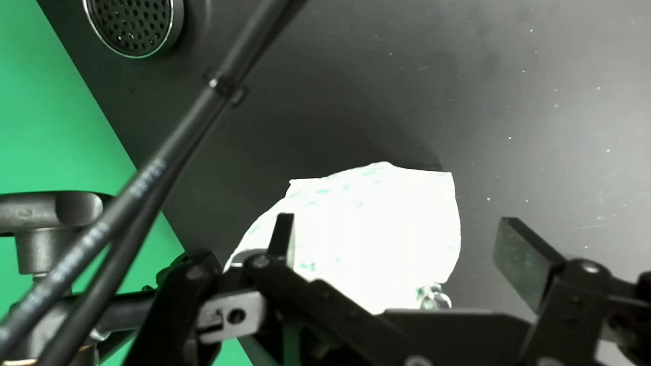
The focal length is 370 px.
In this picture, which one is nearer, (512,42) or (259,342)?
(259,342)

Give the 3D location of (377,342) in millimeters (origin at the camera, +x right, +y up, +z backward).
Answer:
(10, -32, -74)

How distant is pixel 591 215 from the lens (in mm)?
310

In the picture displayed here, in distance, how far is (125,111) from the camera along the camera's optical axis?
1.292 feet

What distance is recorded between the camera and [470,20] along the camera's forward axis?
0.283 m

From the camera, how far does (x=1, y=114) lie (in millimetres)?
430

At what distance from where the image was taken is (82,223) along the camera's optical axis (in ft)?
0.654

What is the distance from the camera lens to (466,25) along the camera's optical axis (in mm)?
285

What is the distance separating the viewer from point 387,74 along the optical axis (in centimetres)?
31.1

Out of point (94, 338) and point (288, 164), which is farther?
point (288, 164)

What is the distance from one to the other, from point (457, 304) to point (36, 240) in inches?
13.52

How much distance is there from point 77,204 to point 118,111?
0.772 feet

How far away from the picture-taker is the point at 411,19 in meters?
0.293

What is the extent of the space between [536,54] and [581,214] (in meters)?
0.138

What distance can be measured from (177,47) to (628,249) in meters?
0.436

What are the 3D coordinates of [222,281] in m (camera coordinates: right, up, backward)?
(-0.032, -0.029, -0.112)

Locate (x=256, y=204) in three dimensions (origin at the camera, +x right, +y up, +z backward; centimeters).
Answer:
(-7.5, -2.0, -39.3)

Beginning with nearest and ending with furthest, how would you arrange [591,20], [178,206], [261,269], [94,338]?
[261,269] → [94,338] → [591,20] → [178,206]

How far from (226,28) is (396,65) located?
15.5 cm

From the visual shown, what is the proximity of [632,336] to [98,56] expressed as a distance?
1.496 feet

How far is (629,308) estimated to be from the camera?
11.2cm

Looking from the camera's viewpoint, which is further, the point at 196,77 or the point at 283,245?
the point at 196,77

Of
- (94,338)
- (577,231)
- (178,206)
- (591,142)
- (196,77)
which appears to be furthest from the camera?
(178,206)
